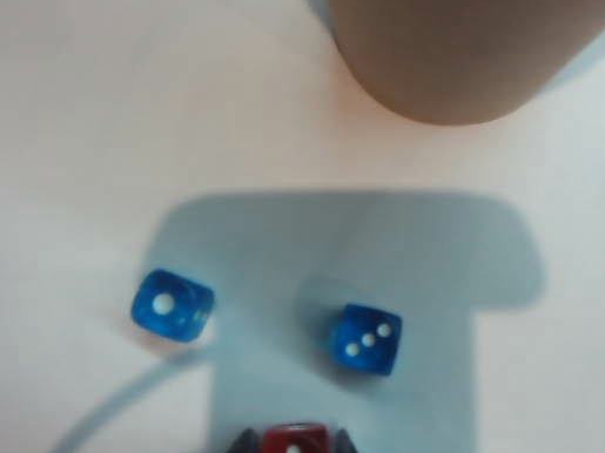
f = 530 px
| the die at [172, 305] left or right of hand | Left. |
| gripper advance to level with the die at [172, 305] | 16 millimeters. |
| the red dice depth (from camera) | 99 millimeters. |
